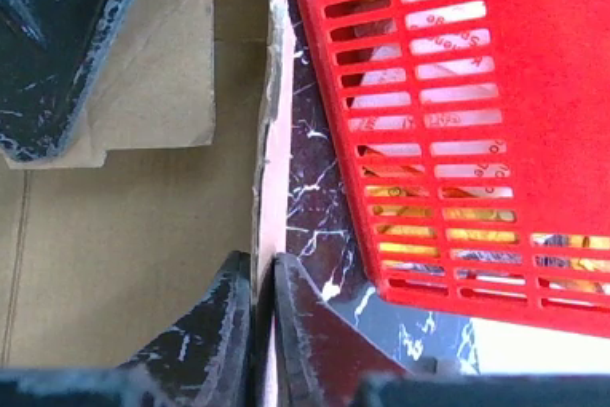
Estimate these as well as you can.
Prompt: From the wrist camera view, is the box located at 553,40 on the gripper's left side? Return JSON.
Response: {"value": false}

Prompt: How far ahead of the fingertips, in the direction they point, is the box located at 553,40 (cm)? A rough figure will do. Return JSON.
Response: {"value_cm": 18}

